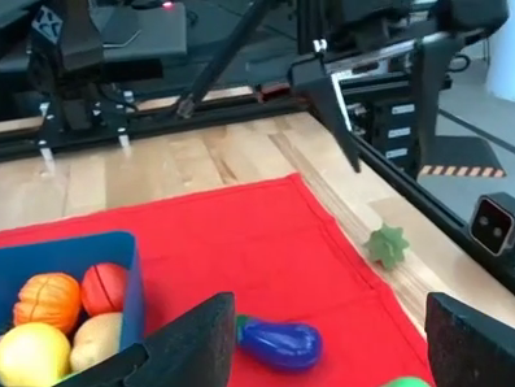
Should you shift left or right to be lined up with the purple eggplant near (284, 344)? It's left for the purple eggplant near (284, 344).
What vertical offset, in the gripper frame, lies between the purple eggplant near (284, 344) and the gripper's approach axis? A rough figure will do. 11 cm down relative to the gripper axis.
Which direction and how far sideways to align the fingertips with the green toy vegetable near (385, 246)? A rough figure will do. From here, 7 cm to the right.
What planar nudge makes the fingers point straight at the yellow plastic toy lemon near (34, 346)? A rough figure will do. It needs 18 cm to the left and 10 cm down.
Estimate the distance from the camera to the red cloth near (251, 240). A rough figure will do. The depth is 42 cm.
Approach-axis distance from fingertips to the purple eggplant near (284, 344), please. A rough figure will do. Estimated 15 cm.
Which side of the fingers is the red cloth near (251, 240) on, and how far over? A rough figure will do. Should be 5 cm to the left.
